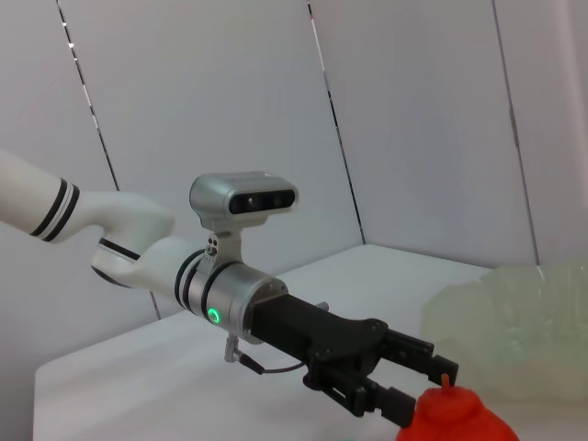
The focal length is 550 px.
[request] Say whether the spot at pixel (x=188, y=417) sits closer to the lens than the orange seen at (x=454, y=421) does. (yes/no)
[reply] No
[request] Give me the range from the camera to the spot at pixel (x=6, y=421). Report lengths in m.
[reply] Close to 0.837 m.
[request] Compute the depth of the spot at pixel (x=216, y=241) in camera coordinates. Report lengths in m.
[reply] Depth: 0.470 m.
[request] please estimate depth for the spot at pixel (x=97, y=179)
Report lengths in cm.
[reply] The spot at pixel (x=97, y=179) sits about 86.1 cm away.
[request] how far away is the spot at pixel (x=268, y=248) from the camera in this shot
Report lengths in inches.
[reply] It's 39.1 in away.
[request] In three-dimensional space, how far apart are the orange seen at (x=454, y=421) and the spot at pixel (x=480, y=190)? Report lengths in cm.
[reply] Just about 46.4 cm.
